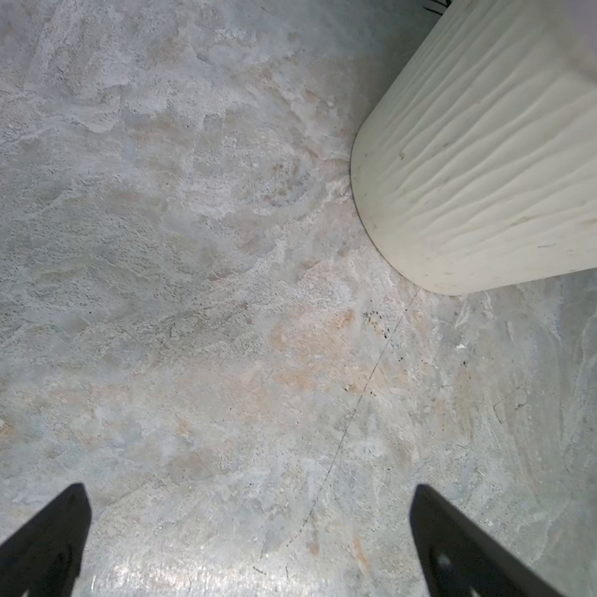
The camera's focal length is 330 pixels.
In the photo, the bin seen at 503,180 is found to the right of the gripper.
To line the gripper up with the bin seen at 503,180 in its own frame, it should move 16.7 centimeters right and 5.9 centimeters up.
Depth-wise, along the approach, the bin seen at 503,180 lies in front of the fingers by 16.4 centimeters.
